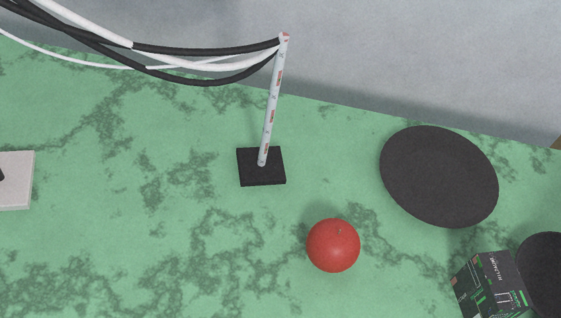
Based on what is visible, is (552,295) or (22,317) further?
(552,295)

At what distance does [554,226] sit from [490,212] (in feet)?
0.364

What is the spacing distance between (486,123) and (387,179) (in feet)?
1.460

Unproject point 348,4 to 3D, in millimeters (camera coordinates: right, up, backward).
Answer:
(124, 279, -985)

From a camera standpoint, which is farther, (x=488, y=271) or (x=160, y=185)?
(x=160, y=185)

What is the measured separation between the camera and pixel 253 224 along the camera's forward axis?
788 millimetres

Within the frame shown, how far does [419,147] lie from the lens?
90.3 cm

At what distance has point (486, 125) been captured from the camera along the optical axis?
3.880ft

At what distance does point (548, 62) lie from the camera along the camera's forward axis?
1.020 meters

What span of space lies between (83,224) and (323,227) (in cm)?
33.1

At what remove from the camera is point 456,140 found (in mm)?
914

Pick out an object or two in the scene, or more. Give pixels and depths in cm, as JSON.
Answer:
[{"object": "box", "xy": [491, 287], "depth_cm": 67.9}, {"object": "plate", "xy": [438, 177], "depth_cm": 87.6}]

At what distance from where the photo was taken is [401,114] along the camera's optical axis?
119.7 centimetres

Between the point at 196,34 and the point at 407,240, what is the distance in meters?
0.594

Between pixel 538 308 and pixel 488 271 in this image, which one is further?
pixel 538 308

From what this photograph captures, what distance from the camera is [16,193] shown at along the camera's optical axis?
751 millimetres

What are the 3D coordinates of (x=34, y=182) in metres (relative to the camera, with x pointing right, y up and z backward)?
(-0.354, -0.034, -0.781)

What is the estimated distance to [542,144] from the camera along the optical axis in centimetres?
120.5
